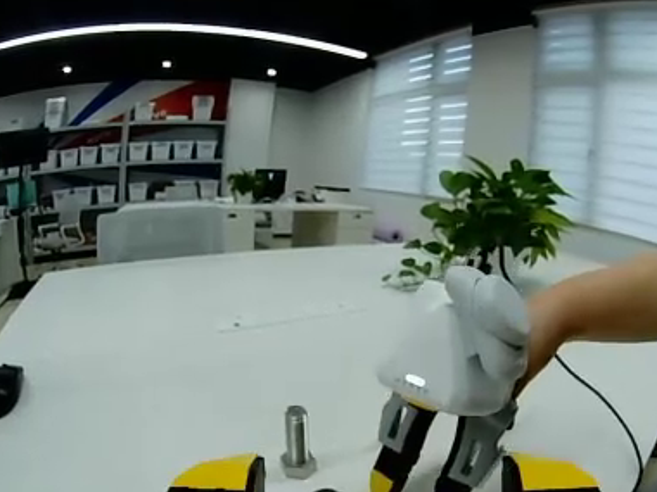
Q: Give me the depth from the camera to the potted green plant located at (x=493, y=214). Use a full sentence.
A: The estimated depth of the potted green plant located at (x=493, y=214) from the camera is 85.8 cm.
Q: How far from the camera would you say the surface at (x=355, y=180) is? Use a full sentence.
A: From where the picture was taken, the surface at (x=355, y=180) is about 434.7 cm away.
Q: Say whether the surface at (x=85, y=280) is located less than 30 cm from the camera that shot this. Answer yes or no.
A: No.
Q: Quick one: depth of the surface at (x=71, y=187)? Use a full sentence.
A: Along the camera's viewing axis, the surface at (x=71, y=187) is 316.0 cm out.
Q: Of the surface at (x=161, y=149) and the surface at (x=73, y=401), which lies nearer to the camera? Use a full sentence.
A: Weighing the surface at (x=161, y=149) against the surface at (x=73, y=401) for camera distance, the nearer is the surface at (x=73, y=401).
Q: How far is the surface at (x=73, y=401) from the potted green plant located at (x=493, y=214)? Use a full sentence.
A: In the real scene, the surface at (x=73, y=401) and the potted green plant located at (x=493, y=214) are separated by 93.5 cm, point to point.
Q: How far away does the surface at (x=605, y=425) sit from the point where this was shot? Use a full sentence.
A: The camera sees the surface at (x=605, y=425) at a depth of 32.4 cm.
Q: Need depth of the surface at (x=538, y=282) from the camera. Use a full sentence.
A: From the viewpoint of this photo, the surface at (x=538, y=282) is 98.8 cm away.
